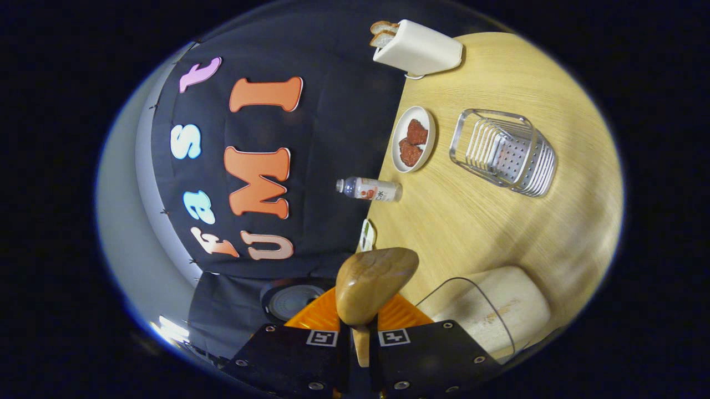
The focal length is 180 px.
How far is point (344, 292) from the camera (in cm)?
7.5
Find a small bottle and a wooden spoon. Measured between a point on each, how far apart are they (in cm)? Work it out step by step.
Small bottle: pixel (363, 189), depth ≈ 46.9 cm
Wooden spoon: pixel (373, 291), depth ≈ 7.4 cm
Gap in the image plane ≈ 8.8 cm
Depth gap = 46.9 - 7.4 = 39.5 cm
Straight-line distance = √(gap in the image plane² + depth gap²) = √(8.8² + 39.5²) = 40.5 cm
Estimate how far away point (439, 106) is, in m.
0.329
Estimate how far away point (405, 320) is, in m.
0.080
